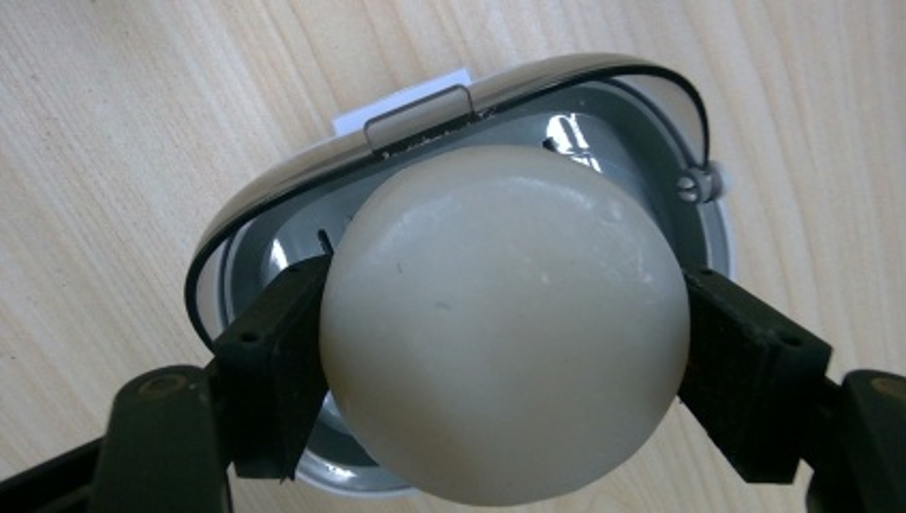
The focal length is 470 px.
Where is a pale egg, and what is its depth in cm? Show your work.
Location: (503, 321)
Endpoints: (321, 325), (689, 325)
Apparent size = 689 - 321 = 368 px
Physical size ≈ 6.2 cm
Distance = focal length × physical size / apparent size = 470 × 6.2 / 368 = 7.9 cm
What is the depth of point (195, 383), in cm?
6.4
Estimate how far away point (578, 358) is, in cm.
7.6
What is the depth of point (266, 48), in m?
0.136
